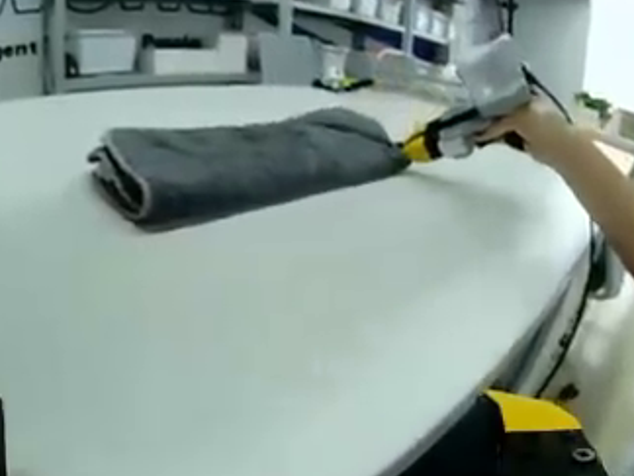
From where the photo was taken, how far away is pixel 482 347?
8.00 inches

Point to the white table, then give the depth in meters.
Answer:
(92,339), 0.166 meters

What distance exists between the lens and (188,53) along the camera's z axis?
237.7cm

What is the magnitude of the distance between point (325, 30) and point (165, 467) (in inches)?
156.89

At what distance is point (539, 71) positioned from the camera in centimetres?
543.7

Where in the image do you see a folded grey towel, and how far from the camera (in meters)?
[241,163], 0.339 meters

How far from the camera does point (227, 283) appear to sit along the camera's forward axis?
231 mm

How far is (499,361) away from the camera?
0.641ft

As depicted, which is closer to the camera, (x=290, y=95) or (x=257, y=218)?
(x=257, y=218)

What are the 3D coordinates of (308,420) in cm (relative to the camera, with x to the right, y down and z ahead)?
(-0.1, 7.0, 14.9)

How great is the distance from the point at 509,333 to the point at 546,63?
6732mm

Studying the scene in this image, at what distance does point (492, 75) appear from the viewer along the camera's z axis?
0.376 m

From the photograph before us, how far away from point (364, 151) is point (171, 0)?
2816 mm

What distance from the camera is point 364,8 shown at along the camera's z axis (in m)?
3.096

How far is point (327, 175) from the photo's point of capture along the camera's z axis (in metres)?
0.397

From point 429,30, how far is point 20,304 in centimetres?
454.8

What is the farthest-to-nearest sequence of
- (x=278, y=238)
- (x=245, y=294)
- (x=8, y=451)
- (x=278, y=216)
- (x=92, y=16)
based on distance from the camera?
(x=92, y=16)
(x=278, y=216)
(x=278, y=238)
(x=245, y=294)
(x=8, y=451)

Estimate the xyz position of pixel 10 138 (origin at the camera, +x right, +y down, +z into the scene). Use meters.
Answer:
(-0.453, -0.150, 0.486)
